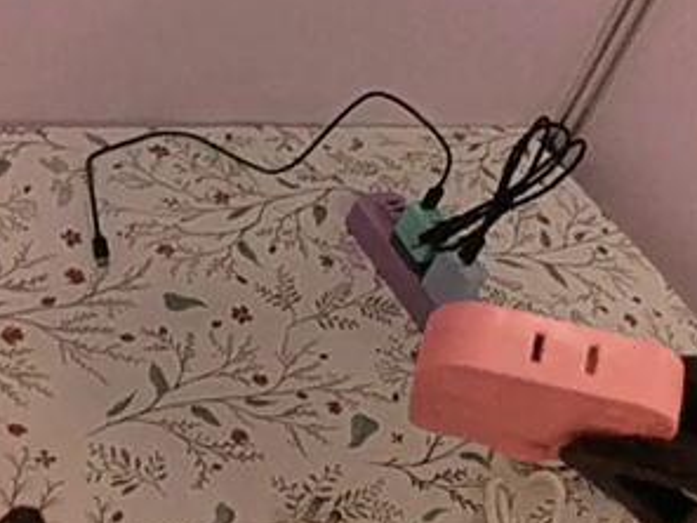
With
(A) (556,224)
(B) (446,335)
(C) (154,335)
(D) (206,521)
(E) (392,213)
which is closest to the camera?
(B) (446,335)

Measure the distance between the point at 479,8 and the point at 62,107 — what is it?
0.44 metres

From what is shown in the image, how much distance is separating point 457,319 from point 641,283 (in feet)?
2.29

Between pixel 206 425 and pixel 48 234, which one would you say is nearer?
pixel 206 425

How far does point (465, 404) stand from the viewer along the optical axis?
191 millimetres

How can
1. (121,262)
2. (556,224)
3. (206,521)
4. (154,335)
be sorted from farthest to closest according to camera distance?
(556,224)
(121,262)
(154,335)
(206,521)

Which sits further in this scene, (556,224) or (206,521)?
(556,224)

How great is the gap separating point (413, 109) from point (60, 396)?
1.744ft

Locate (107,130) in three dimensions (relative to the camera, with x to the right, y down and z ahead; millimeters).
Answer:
(-219, -115, 697)

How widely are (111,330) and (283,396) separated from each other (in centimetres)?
12.8

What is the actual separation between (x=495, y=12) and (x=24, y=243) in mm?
541

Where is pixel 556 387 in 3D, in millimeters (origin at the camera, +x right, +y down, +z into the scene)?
(46, 29, 174)

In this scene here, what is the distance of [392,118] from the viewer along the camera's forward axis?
0.88 metres

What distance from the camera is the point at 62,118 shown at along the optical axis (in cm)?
67.6

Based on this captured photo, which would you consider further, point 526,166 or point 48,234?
point 526,166

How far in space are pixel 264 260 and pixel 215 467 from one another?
20.6cm

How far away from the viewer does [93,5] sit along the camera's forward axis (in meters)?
0.61

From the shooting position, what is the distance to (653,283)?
2.737 feet

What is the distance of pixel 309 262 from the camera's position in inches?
26.34

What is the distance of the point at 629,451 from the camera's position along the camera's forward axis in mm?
182

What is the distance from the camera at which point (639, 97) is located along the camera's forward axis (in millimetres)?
929

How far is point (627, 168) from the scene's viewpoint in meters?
0.96

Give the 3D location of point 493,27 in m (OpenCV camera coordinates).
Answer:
(0.159, -0.253, 0.839)
